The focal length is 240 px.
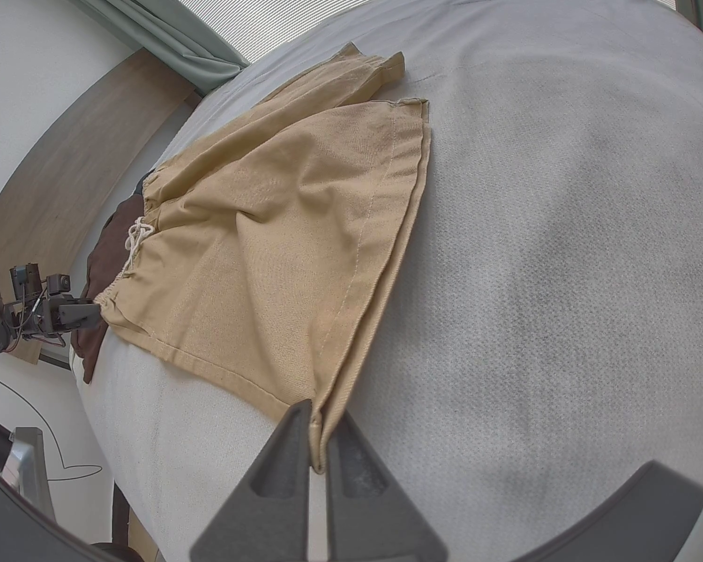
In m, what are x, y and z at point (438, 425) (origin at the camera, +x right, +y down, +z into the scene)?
(0.035, 0.056, 0.085)

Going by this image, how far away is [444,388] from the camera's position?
0.297 ft

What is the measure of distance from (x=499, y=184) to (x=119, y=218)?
0.679m

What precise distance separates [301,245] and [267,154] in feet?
0.299

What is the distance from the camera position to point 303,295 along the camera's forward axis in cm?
12.8

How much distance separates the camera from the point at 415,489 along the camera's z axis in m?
0.077

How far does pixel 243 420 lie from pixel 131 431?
0.603ft

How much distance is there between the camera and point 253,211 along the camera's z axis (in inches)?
6.68

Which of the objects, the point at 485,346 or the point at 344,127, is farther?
the point at 344,127

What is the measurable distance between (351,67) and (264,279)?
235mm

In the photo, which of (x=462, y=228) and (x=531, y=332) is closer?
(x=531, y=332)

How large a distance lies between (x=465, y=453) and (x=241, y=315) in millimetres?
141

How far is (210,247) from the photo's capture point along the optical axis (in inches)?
7.60

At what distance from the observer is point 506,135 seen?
0.120m

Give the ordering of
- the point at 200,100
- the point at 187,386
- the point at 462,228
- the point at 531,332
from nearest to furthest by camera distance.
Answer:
the point at 531,332, the point at 462,228, the point at 187,386, the point at 200,100

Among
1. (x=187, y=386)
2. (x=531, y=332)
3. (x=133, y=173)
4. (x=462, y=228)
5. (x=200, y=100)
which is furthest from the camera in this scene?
(x=200, y=100)

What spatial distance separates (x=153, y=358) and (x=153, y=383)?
27 mm

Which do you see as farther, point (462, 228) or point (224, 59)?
point (224, 59)

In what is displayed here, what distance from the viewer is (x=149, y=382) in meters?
0.177

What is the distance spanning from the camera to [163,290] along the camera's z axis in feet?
0.666

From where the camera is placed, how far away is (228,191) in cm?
18.7

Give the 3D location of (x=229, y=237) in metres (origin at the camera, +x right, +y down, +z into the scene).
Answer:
(-0.102, -0.037, 0.185)

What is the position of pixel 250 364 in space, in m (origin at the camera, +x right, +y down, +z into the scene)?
(-0.058, 0.049, 0.130)
